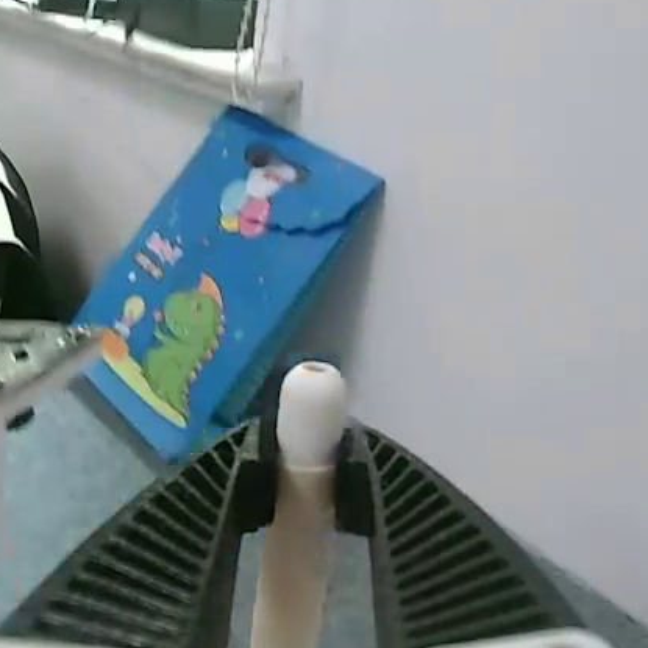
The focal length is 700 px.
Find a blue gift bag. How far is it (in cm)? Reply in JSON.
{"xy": [213, 283], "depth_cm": 59.3}
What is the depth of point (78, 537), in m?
0.452
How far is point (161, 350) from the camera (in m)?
0.585
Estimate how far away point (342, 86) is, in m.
0.573
